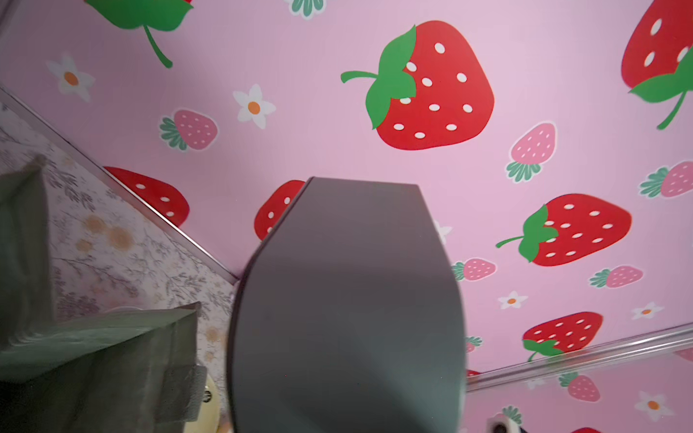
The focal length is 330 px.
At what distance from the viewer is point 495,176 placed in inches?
21.11

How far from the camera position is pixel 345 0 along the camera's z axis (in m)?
0.38

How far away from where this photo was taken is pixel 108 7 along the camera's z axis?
1.282 ft

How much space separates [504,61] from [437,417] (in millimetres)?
458

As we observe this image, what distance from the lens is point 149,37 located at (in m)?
0.41

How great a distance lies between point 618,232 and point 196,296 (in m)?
0.79

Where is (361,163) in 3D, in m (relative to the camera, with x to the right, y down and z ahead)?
(0.023, -0.076, 0.514)

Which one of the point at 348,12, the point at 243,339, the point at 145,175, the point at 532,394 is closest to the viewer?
the point at 243,339

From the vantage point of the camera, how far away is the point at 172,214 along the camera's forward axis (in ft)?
1.91

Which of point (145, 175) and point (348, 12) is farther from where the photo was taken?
point (145, 175)

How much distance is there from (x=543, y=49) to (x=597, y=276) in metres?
0.48

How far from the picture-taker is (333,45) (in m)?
0.41

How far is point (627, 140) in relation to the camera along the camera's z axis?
1.622ft

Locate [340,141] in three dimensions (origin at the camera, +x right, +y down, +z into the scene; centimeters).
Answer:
(-0.9, -10.3, 48.9)

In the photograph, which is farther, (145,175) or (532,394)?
(532,394)

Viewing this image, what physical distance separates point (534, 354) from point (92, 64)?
1.07m

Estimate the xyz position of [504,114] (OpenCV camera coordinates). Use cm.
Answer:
(22.2, -13.3, 46.9)

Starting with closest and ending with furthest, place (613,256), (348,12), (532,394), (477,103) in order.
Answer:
(348,12) < (477,103) < (613,256) < (532,394)

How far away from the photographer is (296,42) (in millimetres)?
408

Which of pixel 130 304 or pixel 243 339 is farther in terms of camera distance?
pixel 130 304

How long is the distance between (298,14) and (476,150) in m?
0.31

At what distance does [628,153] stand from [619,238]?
0.18 metres

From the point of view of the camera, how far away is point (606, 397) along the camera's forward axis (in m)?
0.75
